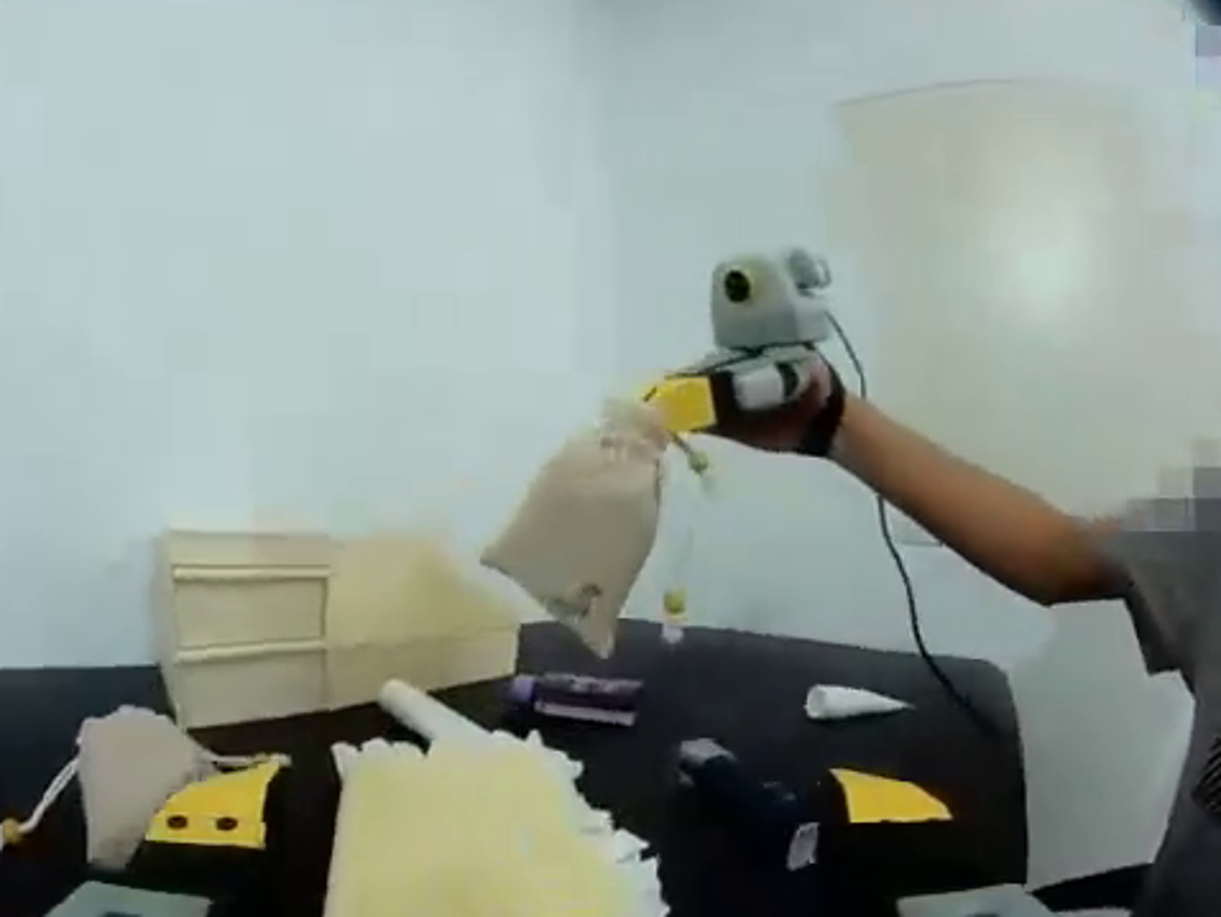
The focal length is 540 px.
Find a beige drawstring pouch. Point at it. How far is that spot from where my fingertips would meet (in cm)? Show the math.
Where the fingertips would meet: pixel (534, 743), depth ≈ 12.4 cm
Beige drawstring pouch: pixel (576, 542), depth ≈ 26.7 cm
Ahead = object depth - fingertip depth = 26.7 - 12.4 = 14.3 cm
Right of the fingertips ≈ 1.8 cm
Down from the fingertips ≈ -4.7 cm
Distance = √(ahead² + right² + down²) = √(14.3² + 1.8² + (-4.7)²) = 15.2 cm
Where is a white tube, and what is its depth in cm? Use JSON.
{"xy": [407, 703], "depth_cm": 38.9}
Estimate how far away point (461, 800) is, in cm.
24.2
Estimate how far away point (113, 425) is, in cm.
42.8
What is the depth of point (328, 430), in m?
0.62
